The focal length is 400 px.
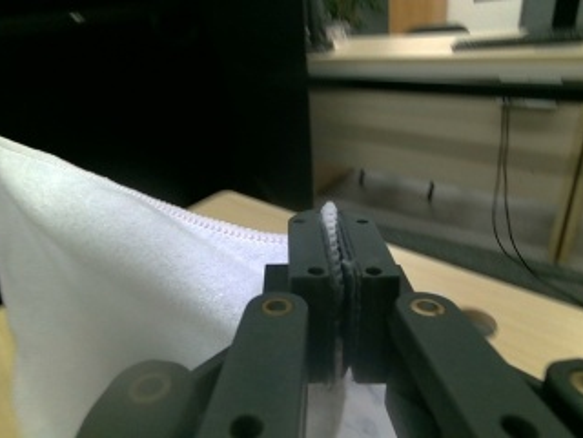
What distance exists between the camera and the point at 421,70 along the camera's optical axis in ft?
4.420

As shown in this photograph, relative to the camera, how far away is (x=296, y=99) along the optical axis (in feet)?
4.558

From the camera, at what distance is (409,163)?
1616mm

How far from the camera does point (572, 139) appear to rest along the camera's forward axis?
1.228 metres

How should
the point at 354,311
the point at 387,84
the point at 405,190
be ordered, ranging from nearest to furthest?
1. the point at 354,311
2. the point at 387,84
3. the point at 405,190

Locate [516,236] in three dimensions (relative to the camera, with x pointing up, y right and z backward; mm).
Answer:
(-71, 929, -1622)

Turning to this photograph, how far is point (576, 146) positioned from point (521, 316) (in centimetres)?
107.1

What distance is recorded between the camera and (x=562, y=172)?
1291 mm

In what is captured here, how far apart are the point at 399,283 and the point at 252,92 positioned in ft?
4.485

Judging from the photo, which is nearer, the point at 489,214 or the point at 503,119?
the point at 503,119

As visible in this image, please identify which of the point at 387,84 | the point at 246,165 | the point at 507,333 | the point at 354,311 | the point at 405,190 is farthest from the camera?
the point at 405,190

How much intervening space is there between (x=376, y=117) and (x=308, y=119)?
0.326 metres

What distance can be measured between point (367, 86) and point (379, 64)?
0.910 ft

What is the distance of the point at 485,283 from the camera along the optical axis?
0.490 meters

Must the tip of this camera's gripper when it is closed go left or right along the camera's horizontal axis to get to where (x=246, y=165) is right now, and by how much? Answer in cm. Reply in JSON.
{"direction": "left", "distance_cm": 17.7}

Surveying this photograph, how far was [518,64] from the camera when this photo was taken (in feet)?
3.930

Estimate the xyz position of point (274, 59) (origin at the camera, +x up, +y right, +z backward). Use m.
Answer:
(0.530, -0.057, -1.312)

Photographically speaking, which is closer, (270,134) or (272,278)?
(272,278)

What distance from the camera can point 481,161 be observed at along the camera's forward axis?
4.694 ft

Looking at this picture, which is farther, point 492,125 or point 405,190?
point 405,190

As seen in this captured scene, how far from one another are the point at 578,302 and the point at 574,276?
0.433ft

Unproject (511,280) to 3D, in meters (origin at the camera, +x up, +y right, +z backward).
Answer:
(-0.220, 0.792, -1.418)

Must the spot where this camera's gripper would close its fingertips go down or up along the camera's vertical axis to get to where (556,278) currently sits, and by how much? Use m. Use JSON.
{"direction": "down", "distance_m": 0.205}

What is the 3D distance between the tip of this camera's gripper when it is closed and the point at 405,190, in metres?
2.078

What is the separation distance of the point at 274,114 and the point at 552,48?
0.908 m

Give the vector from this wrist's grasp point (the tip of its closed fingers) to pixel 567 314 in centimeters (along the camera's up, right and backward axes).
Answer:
(-9.9, 29.5, -31.9)

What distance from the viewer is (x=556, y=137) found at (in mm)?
1253
